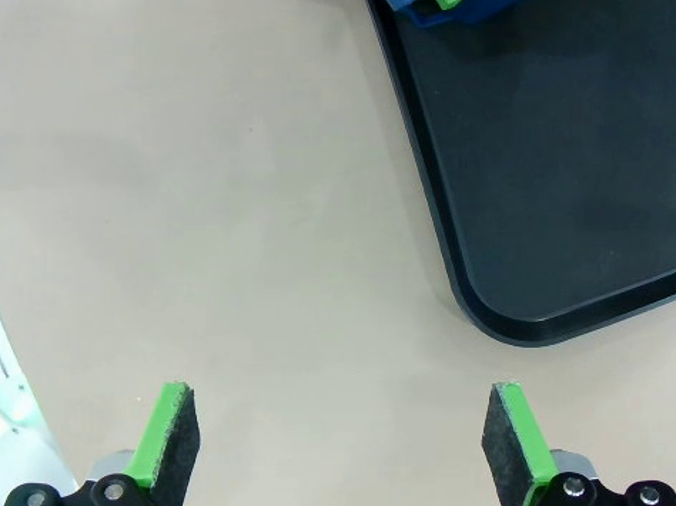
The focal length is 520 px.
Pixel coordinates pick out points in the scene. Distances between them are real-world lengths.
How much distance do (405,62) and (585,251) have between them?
169mm

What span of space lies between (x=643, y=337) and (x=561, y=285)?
0.277 feet

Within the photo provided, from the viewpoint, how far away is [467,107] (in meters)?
0.304

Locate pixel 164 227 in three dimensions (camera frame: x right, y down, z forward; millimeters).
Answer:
(-113, -17, 326)

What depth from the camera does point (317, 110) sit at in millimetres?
311

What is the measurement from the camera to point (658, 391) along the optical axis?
1.095 feet

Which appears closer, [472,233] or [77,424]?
[472,233]

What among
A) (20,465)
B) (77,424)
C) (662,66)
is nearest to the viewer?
(662,66)

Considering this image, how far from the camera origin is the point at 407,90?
297mm

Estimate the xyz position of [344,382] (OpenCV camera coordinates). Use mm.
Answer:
(4, 87, 339)

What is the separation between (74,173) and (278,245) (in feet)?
0.501

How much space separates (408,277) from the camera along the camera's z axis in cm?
32.6

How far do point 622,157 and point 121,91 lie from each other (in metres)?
0.335

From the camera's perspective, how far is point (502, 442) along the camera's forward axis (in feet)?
0.379

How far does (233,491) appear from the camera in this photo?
0.357 m

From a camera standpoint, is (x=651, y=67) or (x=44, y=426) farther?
(x=44, y=426)

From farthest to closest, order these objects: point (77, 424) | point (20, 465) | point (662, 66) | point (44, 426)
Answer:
point (44, 426), point (20, 465), point (77, 424), point (662, 66)

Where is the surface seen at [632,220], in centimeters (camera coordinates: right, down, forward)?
(19.9, -2.4, 31.1)

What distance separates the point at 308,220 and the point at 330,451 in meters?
0.163

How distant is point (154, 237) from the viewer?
1.076ft

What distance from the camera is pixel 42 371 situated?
34.9cm

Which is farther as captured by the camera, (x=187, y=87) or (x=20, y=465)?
(x=20, y=465)

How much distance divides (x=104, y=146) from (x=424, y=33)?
0.220m
